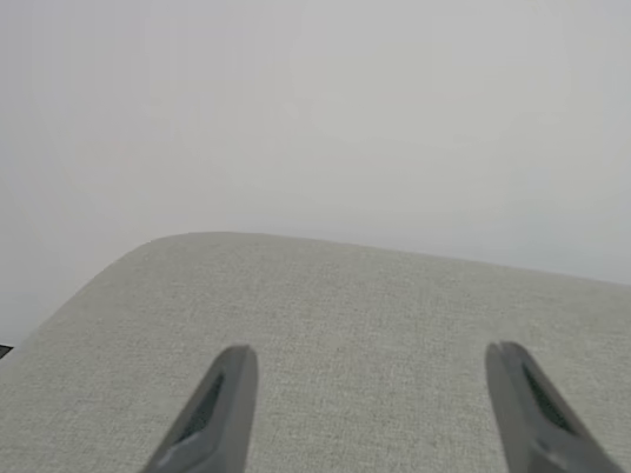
The distance between the lens and the spot at <360, 66> is 616mm.
The range from the camera to the spot at <45, 164> is 775mm.
The camera sees the spot at <59, 285> at a depth of 852mm.
Between the spot at <283, 288> and the spot at <423, 234>, the distance is 283mm.
